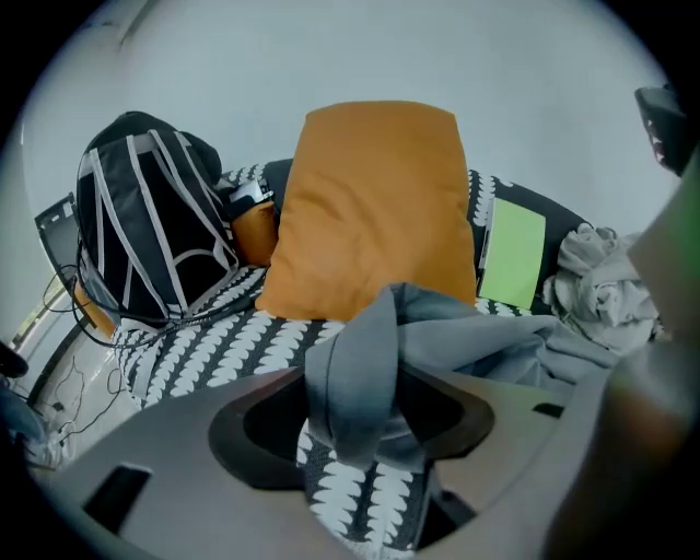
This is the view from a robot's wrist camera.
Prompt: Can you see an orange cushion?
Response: Yes

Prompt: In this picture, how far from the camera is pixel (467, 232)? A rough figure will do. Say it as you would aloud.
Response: Eight inches

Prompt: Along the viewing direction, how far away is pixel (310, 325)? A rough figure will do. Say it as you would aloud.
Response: Ten inches

